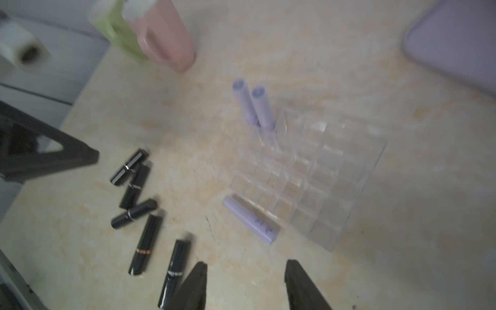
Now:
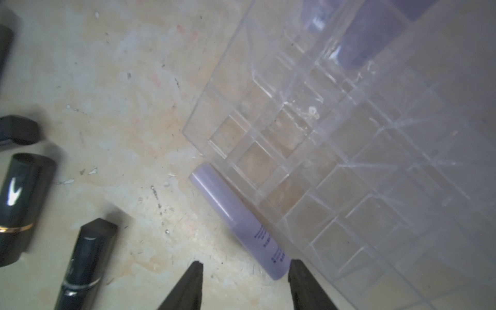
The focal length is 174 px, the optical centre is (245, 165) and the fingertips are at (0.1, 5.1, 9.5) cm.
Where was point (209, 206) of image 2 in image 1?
[234, 219]
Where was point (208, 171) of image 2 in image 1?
[230, 199]
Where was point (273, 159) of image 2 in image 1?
[259, 186]
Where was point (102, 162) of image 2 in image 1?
[183, 211]
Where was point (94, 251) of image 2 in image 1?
[182, 251]
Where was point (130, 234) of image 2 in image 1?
[196, 246]
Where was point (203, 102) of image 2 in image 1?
[224, 172]
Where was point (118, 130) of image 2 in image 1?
[190, 194]
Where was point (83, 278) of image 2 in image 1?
[177, 268]
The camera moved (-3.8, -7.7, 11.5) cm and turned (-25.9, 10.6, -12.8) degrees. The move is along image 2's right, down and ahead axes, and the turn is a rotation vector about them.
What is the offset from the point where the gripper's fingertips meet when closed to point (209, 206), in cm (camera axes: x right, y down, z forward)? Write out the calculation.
In image 1: (234, 219)
Lens distortion: small
With the camera's turn undone = (234, 219) rotated by (25.9, -10.6, 12.8) degrees = (199, 132)
Disparity in y = 132 - 206 = -74 px
Pixels from centre = 132 - 165 = -33 px
Depth = (focal length × move down - pixels from centre × move ahead) / disparity = (174 × (-7.7) - (-33) × 11.5) / (-74) = (-1339.8 - (-379.5)) / (-74) = -960.3 / (-74) = 13.0 cm
Right of the camera ≈ -2.7 cm
Down from the camera ≈ 2.9 cm
Offset = (right, down, depth) - fingertips = (-2.7, 2.9, 13.0) - (0.1, 5.1, 9.5) = (-2.8, -2.2, 3.5) cm
Between the fingers? no
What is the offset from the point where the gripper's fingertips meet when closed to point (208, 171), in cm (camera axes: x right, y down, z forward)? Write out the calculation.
In image 1: (230, 199)
Lens distortion: small, but non-square pixels can throw off triangulation
Depth ≈ 11.1 cm
Right of the camera = (x - centre x) × depth / focal length = (208 - 245) × 11.1 / 174 = -2.4 cm
Down from the camera = (y - centre y) × depth / focal length = (171 - 165) × 11.1 / 174 = 0.4 cm
Offset = (right, down, depth) - fingertips = (-2.4, 0.4, 11.1) - (0.1, 5.1, 9.5) = (-2.5, -4.7, 1.6) cm
Between the fingers? no
